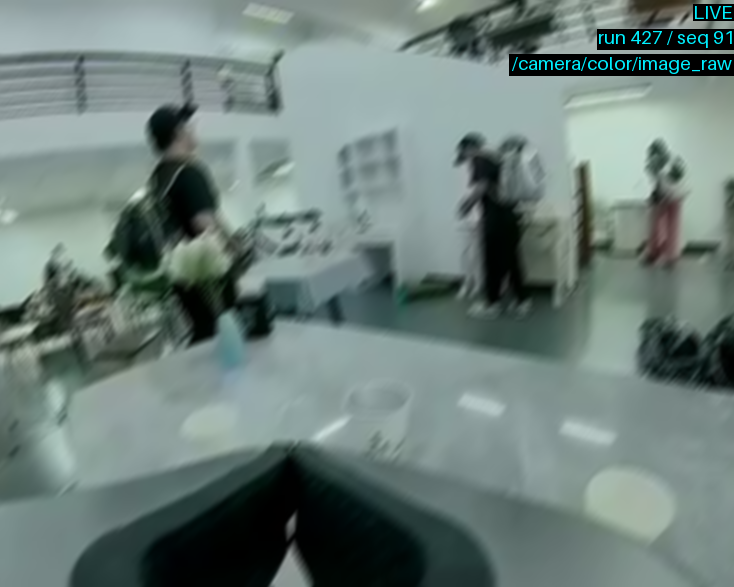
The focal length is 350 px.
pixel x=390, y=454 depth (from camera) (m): 0.38
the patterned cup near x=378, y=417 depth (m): 0.36
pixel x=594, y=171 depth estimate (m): 4.48
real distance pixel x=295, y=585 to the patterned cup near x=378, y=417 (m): 0.18
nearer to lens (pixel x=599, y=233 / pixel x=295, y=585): pixel x=295, y=585
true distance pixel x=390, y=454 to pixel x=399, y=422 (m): 0.04
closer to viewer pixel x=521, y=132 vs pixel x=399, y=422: pixel x=399, y=422
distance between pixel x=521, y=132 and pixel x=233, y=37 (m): 4.56
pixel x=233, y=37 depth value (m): 4.49
